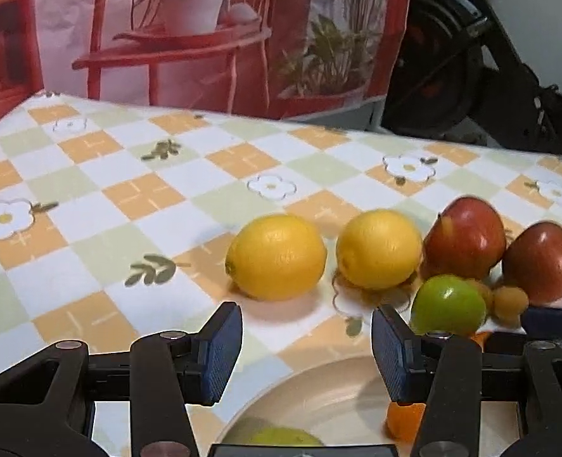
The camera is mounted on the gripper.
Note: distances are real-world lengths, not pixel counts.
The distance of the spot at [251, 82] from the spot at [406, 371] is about 1.008 metres.
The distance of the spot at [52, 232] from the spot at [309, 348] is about 0.215 metres.
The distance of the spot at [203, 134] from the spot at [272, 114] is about 0.675 metres.
